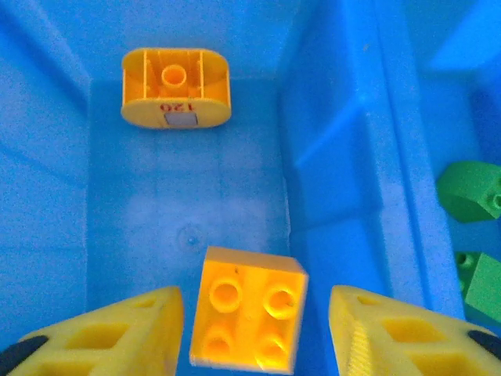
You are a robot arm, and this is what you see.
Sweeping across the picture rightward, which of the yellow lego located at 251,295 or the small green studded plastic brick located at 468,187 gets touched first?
The yellow lego.

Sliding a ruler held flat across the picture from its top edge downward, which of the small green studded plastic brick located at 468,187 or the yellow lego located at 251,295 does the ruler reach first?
The small green studded plastic brick.

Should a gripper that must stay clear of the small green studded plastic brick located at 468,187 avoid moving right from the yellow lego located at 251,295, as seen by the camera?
Yes.

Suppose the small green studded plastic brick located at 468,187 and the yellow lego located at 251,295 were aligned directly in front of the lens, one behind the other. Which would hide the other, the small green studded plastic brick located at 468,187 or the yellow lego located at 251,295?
The yellow lego.

